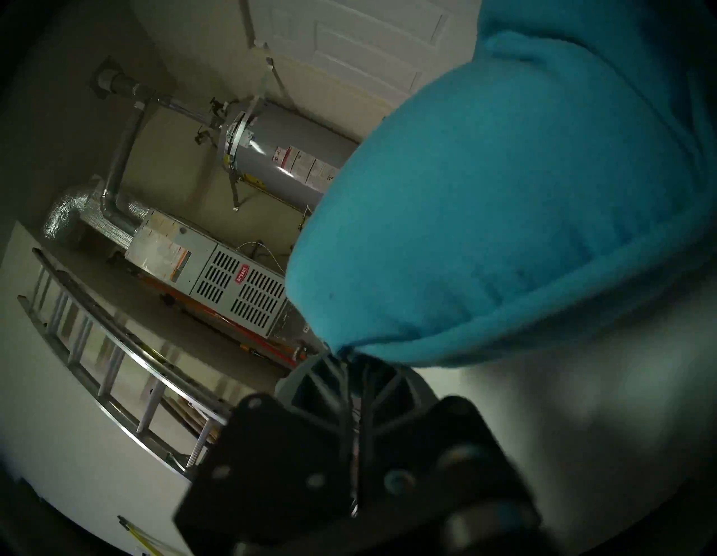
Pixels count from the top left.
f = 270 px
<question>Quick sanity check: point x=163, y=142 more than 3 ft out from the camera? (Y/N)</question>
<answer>Y</answer>
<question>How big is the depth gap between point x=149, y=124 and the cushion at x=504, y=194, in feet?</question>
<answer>7.0 ft</answer>
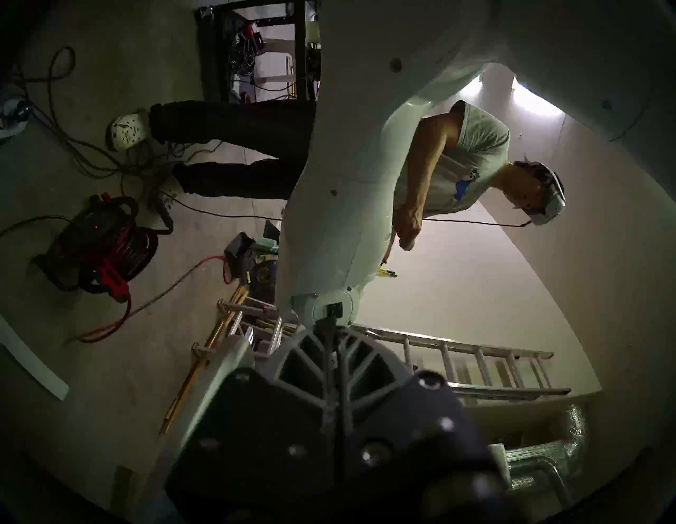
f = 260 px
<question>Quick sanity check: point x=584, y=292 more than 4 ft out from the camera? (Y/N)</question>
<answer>Y</answer>
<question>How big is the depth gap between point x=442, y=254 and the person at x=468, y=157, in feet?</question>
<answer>6.8 ft</answer>
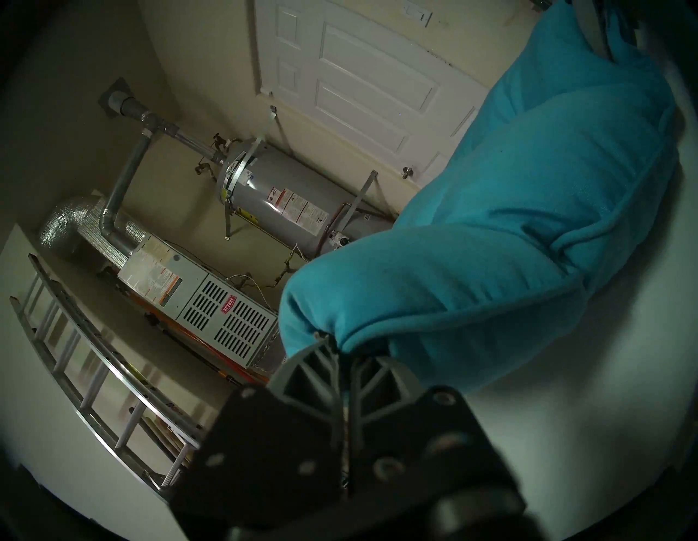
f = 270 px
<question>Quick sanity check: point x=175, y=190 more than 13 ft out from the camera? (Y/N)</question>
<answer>N</answer>
